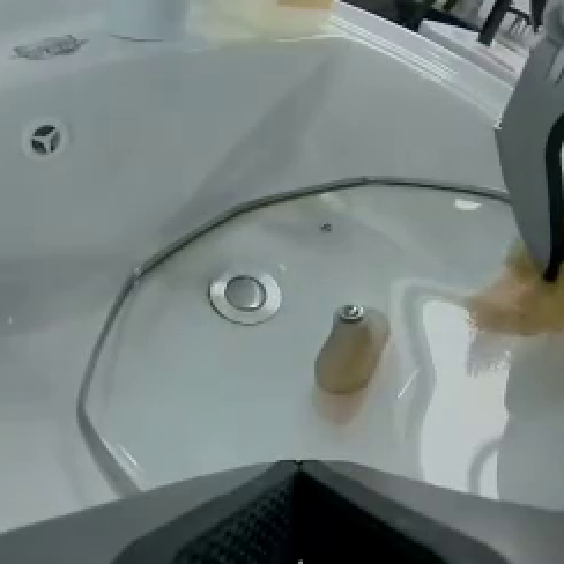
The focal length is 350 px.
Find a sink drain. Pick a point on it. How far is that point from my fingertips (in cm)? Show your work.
Where the fingertips would meet: at (318, 452), depth ≈ 11.0 cm
Sink drain: at (243, 297), depth ≈ 28.4 cm
Ahead = object depth − fingertip depth = 28.4 − 11.0 = 17.4 cm
Right of the fingertips ≈ -5.0 cm
Down from the fingertips ≈ -5.0 cm
Total distance = √(ahead² + right² + down²) = √(17.4² + (-5.0)² + (-5.0)²) = 18.8 cm
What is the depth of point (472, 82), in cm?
28.3
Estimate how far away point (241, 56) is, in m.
0.223
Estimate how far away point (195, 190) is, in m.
0.267
